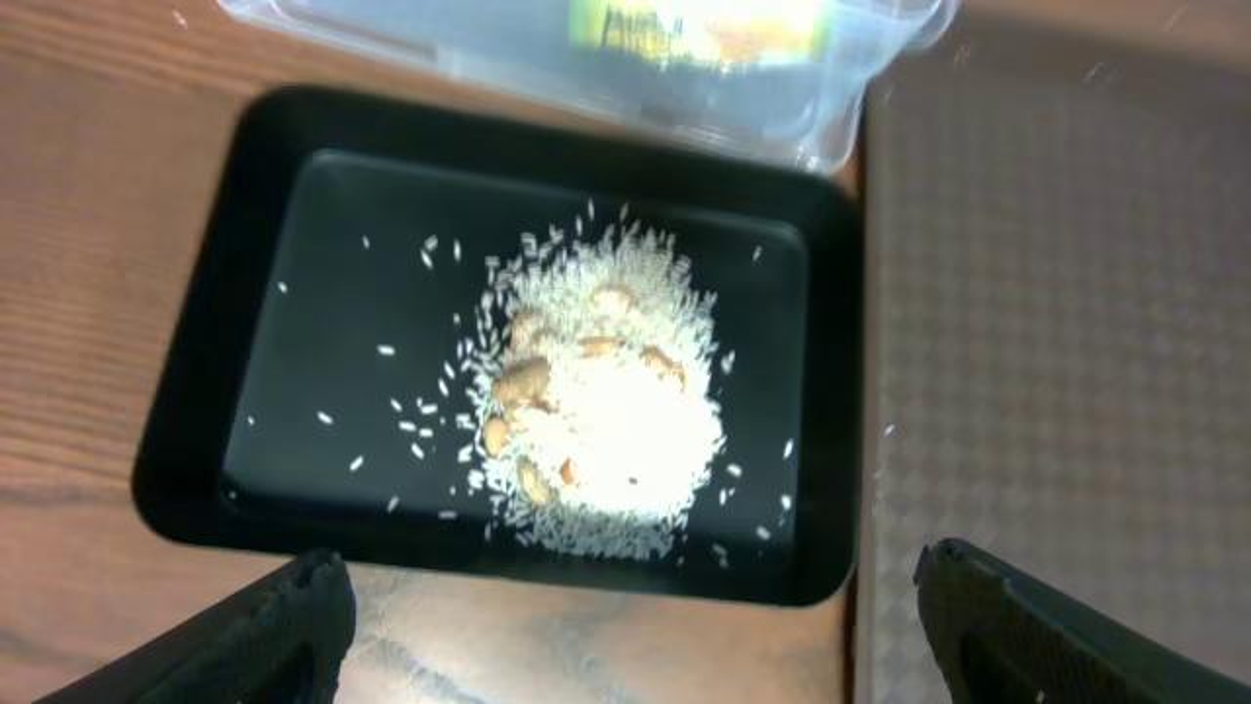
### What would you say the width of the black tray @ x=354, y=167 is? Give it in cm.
20.2

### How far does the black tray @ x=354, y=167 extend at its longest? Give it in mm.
294

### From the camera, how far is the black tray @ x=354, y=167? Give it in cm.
29.8

